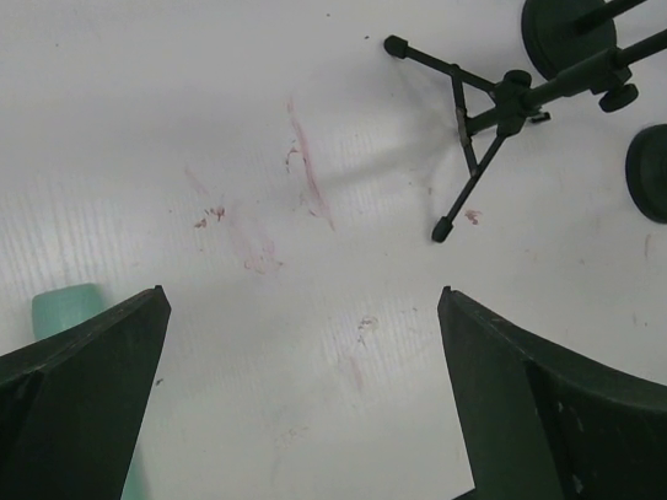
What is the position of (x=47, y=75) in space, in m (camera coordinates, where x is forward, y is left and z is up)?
(0.320, 0.196, 0.119)

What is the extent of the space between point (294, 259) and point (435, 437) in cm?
19.8

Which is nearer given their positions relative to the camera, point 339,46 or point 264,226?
point 264,226

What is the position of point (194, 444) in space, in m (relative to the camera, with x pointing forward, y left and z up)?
(0.344, 0.100, -0.140)

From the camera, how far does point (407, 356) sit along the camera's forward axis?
0.411m

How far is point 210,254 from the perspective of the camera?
35.5 cm

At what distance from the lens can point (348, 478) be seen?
0.386m

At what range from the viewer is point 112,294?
1.079 feet

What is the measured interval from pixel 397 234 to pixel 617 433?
0.354 metres

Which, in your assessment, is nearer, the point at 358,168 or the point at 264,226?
the point at 264,226

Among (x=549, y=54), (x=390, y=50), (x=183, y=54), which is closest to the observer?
(x=183, y=54)

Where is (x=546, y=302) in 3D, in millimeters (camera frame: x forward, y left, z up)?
(471, -206, -51)

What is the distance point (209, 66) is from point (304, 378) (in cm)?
25.1

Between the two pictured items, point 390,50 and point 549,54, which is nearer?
point 390,50

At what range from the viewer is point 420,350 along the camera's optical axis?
41.6 cm

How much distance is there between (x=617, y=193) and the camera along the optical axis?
51.5cm

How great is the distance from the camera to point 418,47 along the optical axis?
43.2 cm

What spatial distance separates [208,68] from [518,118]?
239mm

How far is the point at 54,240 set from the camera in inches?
12.49

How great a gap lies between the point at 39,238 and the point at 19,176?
4.4 centimetres

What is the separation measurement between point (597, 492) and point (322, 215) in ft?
1.084

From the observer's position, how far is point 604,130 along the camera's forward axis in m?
0.513

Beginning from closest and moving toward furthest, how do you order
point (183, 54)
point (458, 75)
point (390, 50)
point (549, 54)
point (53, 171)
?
1. point (53, 171)
2. point (183, 54)
3. point (458, 75)
4. point (390, 50)
5. point (549, 54)
